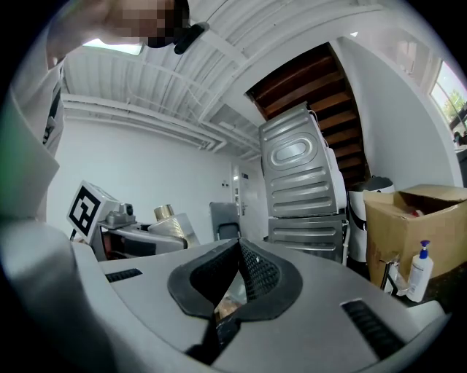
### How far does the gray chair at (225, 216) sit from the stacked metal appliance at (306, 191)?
I'd say 62.7 in.

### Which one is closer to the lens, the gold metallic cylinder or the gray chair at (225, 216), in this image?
The gold metallic cylinder sits closer.

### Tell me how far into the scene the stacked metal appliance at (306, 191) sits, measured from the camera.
Approximately 24.7 in.

